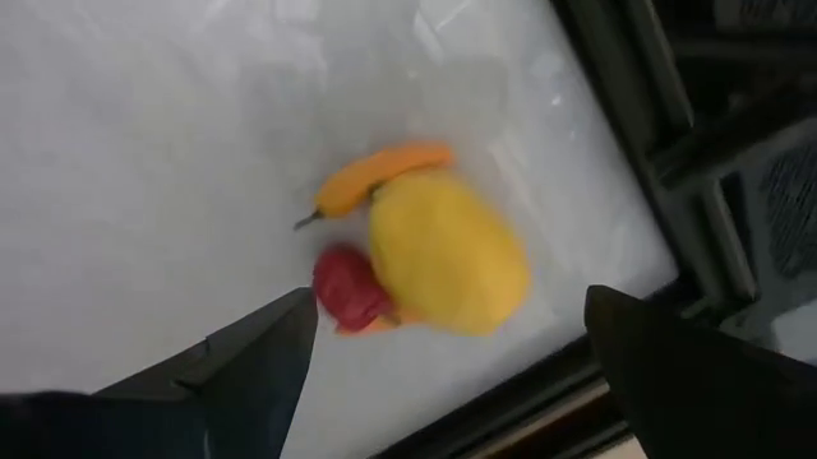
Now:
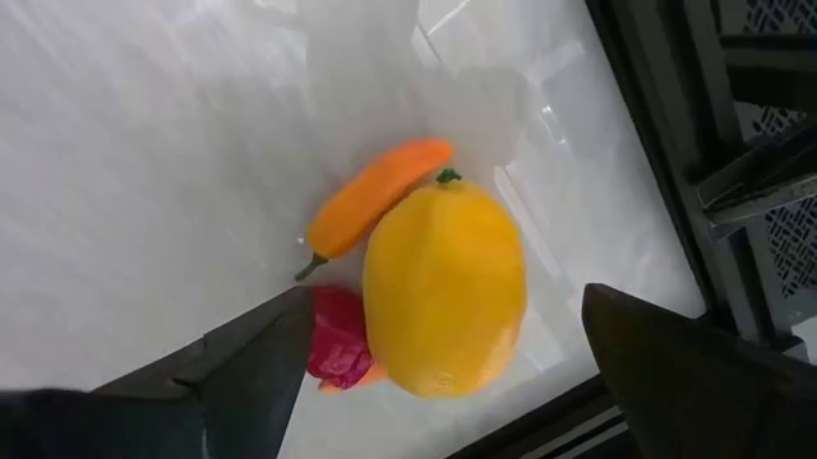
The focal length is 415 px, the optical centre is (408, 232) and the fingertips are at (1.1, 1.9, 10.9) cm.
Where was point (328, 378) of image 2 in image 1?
[343, 320]
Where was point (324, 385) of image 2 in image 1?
[341, 328]
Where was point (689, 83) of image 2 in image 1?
[642, 79]
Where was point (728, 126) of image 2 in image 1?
[678, 114]
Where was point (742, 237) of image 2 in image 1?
[697, 205]
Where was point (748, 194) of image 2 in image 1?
[690, 170]
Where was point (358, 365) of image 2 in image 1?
[368, 312]
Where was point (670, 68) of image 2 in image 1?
[625, 67]
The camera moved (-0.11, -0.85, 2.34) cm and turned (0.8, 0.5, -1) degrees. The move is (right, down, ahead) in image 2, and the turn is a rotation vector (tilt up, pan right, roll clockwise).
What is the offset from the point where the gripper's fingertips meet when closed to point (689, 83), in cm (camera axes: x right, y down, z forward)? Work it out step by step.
In image 1: (642, 79)
Lens distortion: small
Without the rotation = (642, 79) rotated by (-0.8, -0.5, 1) degrees = (639, 90)
Shift in x = 639 - 689 = -50 px
Pixels from centre = 639 - 408 = 231 px
Depth = (focal length * move right - pixels from centre * move ahead) / shift = (415 * (-0.11) - 231 * 2.34) / (-50) = (-45.65 - 540.54) / (-50) = -586.19 / (-50) = 11.7 cm
Right of the camera = (x - centre x) * depth / focal length = (689 - 408) * 11.7 / 415 = 7.9 cm
Down from the camera = (y - centre y) * depth / focal length = (83 - 232) * 11.7 / 415 = -4.2 cm
Offset = (right, down, depth) - fingertips = (7.9, -4.2, 11.7) - (1.1, 1.9, 10.9) = (6.8, -6.1, 0.8) cm
Between the fingers? no
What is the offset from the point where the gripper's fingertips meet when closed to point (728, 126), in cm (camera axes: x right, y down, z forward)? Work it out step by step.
In image 1: (678, 114)
Lens distortion: small
Without the rotation = (678, 114) rotated by (-0.8, -0.5, 1) degrees = (674, 126)
Shift in x = 674 - 728 = -54 px
Pixels from centre = 674 - 408 = 266 px
Depth = (focal length * move right - pixels from centre * move ahead) / shift = (415 * (-0.11) - 266 * 2.34) / (-54) = (-45.65 - 622.44) / (-54) = -668.09 / (-54) = 12.4 cm
Right of the camera = (x - centre x) * depth / focal length = (728 - 408) * 12.4 / 415 = 9.6 cm
Down from the camera = (y - centre y) * depth / focal length = (126 - 232) * 12.4 / 415 = -3.2 cm
Offset = (right, down, depth) - fingertips = (9.6, -3.2, 12.4) - (1.1, 1.9, 10.9) = (8.5, -5.1, 1.5) cm
Between the fingers? no
